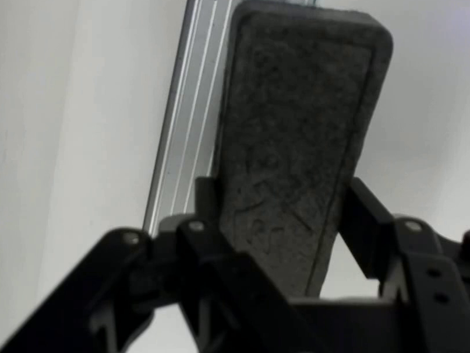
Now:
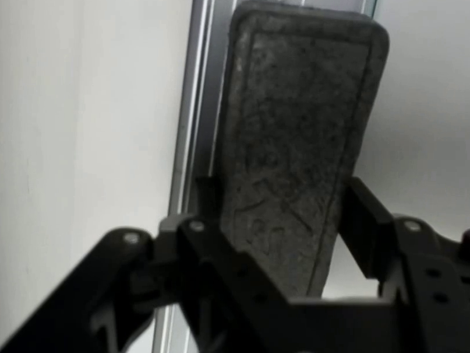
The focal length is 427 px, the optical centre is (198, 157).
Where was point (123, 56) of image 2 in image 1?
[118, 31]
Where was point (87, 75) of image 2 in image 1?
[80, 49]
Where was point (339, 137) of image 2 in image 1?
moved
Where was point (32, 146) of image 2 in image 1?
[15, 117]
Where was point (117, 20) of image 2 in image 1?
[115, 1]
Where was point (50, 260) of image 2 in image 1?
[24, 222]
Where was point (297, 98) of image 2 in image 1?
moved
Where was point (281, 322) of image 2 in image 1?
on the gripper
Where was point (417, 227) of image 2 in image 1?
on the gripper
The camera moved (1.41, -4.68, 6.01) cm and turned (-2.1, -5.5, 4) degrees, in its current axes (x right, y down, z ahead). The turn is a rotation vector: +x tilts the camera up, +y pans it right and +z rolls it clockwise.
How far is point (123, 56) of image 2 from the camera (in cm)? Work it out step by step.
Same point in image 1: (118, 31)
Lens distortion: small
With the camera's turn undone = (118, 31) rotated by (2.1, 5.5, -4) degrees = (150, 20)
Shift in y = 20 − 56 = -36 px
Pixels from centre = 20 − 157 = -137 px
Depth = (focal length × move down − pixels from centre × move ahead) / shift = (427 × (-4.68) − (-137) × 6.01) / (-36) = (-1998.36 − (-823.37)) / (-36) = -1174.99 / (-36) = 32.6 cm
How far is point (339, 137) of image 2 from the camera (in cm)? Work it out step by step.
Same point in image 1: it moved, so can't triangulate
Estimated depth ≈ 15.6 cm
